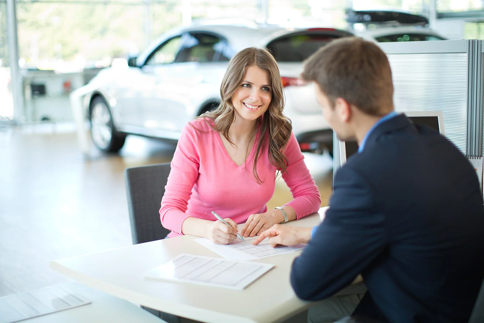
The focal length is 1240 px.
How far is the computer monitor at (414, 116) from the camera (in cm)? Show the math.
Edge pixels: (333, 151), (443, 120)
Physical size ≈ 43.1 cm
Apparent size = √((443 - 333)² + (151 - 120)²) = 114 px
Distance from the camera = focal length × physical size / apparent size = 1240 × 43.1 / 114 = 468.8 cm
